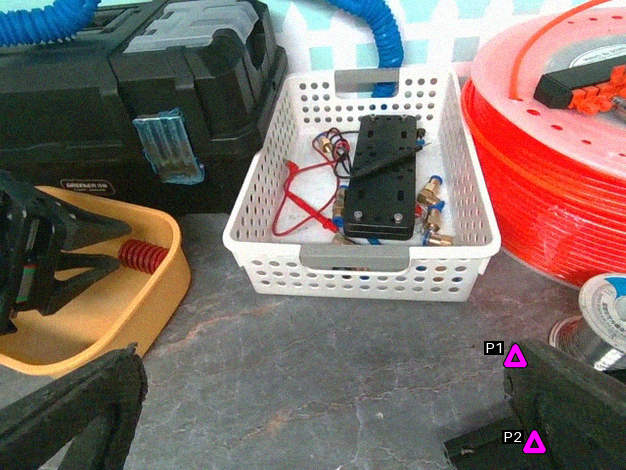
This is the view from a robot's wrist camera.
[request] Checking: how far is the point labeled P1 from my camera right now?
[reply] 9.0 cm
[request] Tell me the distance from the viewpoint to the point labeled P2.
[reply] 8.2 cm
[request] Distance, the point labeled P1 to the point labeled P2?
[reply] 1.8 cm
